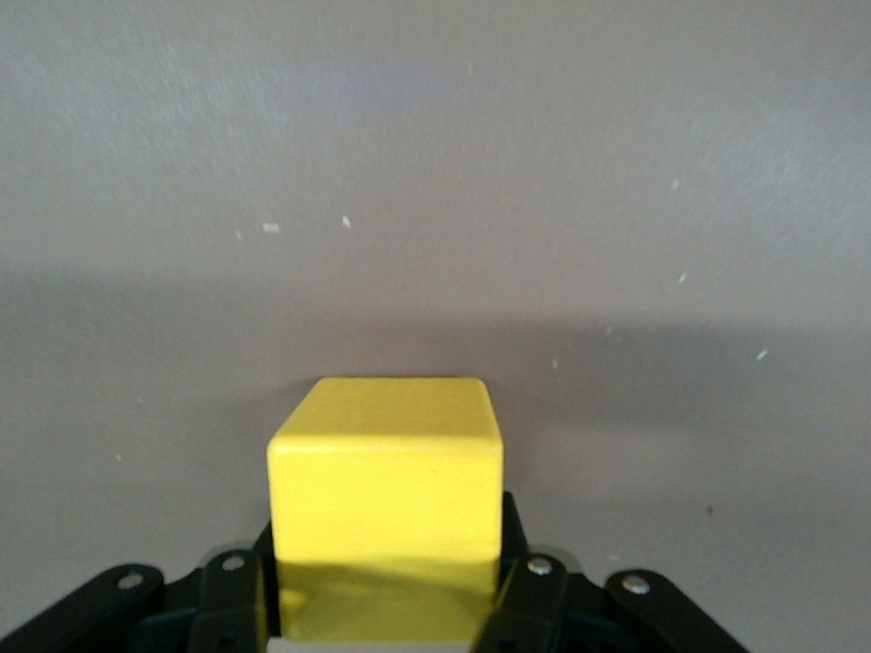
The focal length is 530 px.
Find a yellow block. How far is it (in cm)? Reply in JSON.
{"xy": [385, 465], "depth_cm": 11.3}
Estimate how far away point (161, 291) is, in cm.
15.5
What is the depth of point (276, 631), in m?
0.123
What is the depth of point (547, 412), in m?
0.163
